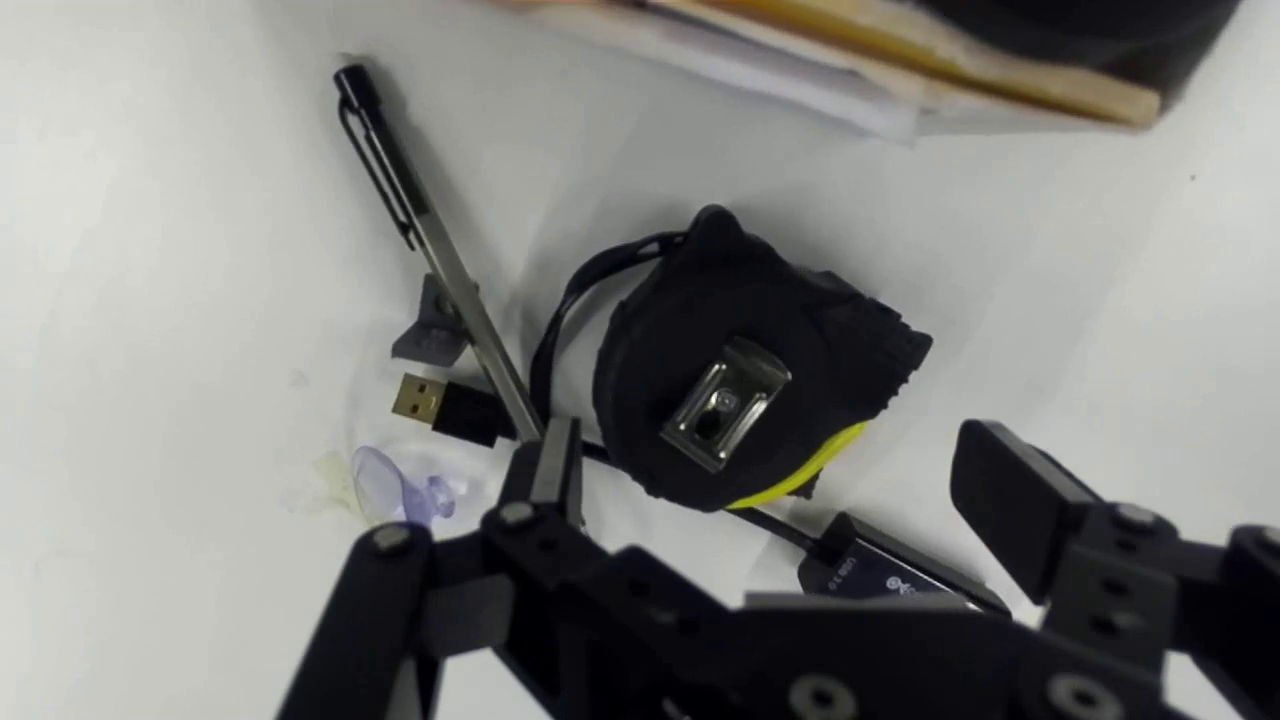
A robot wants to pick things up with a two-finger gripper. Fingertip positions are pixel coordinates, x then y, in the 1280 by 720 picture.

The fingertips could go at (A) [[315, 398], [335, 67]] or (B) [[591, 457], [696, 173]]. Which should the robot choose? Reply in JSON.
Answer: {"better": "B", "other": "slips"}

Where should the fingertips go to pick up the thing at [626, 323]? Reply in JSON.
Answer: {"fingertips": [[604, 472], [693, 170]]}

